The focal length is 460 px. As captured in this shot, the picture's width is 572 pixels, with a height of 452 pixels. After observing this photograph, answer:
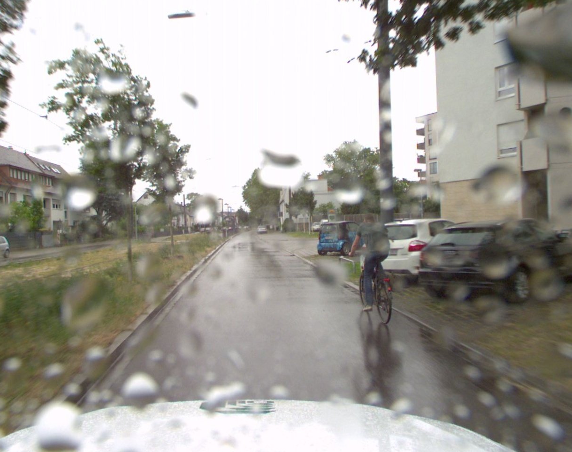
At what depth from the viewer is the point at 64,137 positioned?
32.1 feet

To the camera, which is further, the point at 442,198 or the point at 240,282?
the point at 442,198

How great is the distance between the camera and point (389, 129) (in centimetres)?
1546

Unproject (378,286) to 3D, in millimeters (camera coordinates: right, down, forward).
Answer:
(1420, 954, 7561)

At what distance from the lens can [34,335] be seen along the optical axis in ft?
18.0

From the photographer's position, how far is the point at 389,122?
15.4m

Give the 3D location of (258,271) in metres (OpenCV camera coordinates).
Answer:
(-1.02, 1.49, 14.97)

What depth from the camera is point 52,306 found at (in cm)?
618

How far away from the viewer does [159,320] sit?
7.09m

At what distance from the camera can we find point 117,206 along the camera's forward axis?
62861mm

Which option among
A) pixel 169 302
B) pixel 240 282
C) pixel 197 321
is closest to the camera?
pixel 197 321

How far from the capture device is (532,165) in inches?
800

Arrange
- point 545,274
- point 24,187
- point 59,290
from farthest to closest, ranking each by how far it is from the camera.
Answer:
point 24,187
point 545,274
point 59,290

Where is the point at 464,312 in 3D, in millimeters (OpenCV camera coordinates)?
(2810, 1382, 7792)

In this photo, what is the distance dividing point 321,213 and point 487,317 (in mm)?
73423

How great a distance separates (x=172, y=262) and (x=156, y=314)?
271 inches

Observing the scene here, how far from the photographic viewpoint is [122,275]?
11.5 meters

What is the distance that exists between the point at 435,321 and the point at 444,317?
0.30 metres

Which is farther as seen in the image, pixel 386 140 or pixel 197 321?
pixel 386 140

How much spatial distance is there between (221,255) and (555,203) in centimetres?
1453

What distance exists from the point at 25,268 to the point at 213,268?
9.41m

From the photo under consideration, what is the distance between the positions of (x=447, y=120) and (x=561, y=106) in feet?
17.9
